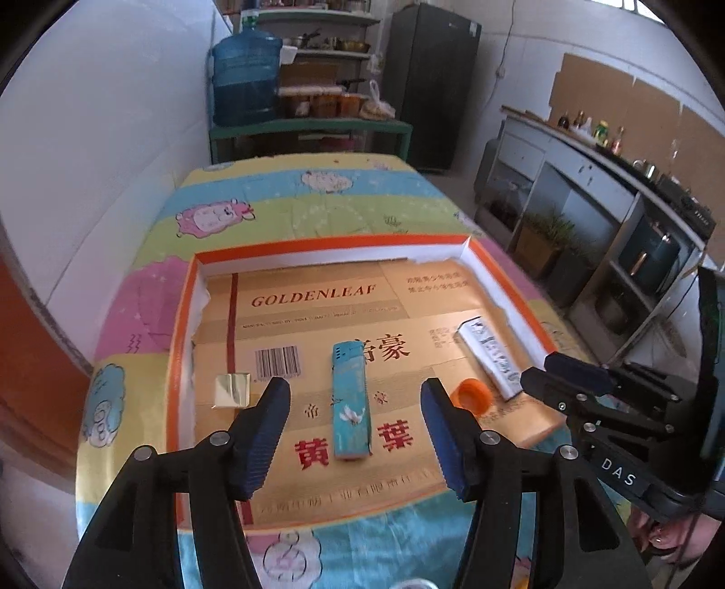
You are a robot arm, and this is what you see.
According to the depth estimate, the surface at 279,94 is 81.9 cm from the camera.
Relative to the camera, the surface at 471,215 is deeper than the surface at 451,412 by 154.3 cm.
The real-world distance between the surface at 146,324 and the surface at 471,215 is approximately 181.8 cm.
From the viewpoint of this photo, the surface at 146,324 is 20.6 cm away.
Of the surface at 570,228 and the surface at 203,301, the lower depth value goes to the surface at 203,301.
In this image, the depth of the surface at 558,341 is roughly 25.0 cm.
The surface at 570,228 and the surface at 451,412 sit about 152.5 cm from each other.
